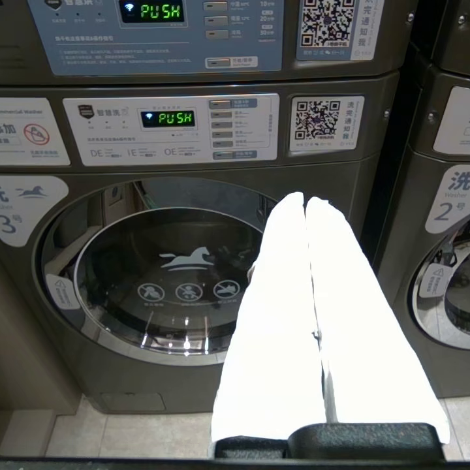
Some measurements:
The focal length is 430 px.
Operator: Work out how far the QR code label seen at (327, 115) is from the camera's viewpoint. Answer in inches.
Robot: roughly 23.6 inches
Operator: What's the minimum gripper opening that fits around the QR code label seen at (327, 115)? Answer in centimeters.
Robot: roughly 9.9 centimeters
